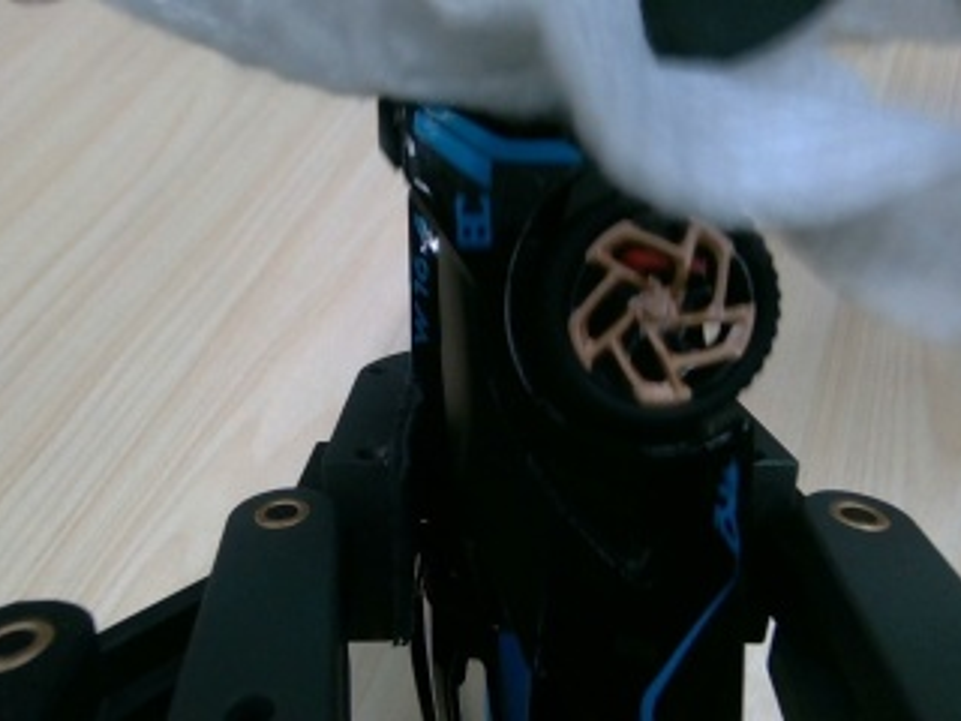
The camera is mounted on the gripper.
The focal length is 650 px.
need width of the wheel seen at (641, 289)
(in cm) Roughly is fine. I'd estimate 3 cm.
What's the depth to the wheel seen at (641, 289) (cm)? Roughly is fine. 7 cm, roughly.
